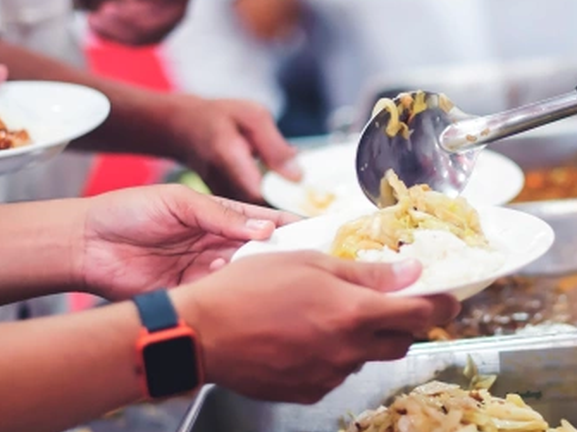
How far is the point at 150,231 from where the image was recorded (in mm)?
1813

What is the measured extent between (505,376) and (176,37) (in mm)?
3653

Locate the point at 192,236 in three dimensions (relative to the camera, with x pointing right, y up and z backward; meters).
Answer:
(-0.17, -0.04, -1.83)

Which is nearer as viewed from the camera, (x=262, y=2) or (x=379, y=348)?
(x=379, y=348)

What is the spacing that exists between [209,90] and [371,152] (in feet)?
11.0

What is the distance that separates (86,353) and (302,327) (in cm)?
28

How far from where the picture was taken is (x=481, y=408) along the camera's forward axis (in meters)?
1.68

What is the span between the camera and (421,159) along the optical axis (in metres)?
2.07

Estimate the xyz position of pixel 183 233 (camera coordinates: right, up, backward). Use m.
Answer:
(-0.18, -0.03, -1.82)

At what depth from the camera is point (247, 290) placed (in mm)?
1375

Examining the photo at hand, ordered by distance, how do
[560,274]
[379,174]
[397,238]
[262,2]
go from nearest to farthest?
[397,238] < [379,174] < [560,274] < [262,2]

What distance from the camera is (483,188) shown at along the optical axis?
2329mm

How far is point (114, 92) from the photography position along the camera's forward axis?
2.71m

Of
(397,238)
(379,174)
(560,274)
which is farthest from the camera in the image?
(560,274)

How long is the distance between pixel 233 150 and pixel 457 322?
67cm

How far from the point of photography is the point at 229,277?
139 centimetres

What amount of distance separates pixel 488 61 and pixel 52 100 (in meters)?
3.19

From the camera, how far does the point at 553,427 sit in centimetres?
181

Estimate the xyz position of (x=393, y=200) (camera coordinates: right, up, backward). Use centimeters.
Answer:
(21, 3, -199)

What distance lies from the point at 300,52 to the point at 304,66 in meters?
0.10

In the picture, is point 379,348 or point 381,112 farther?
point 381,112

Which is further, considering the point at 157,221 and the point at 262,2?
the point at 262,2

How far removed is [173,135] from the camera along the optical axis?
2.62 meters
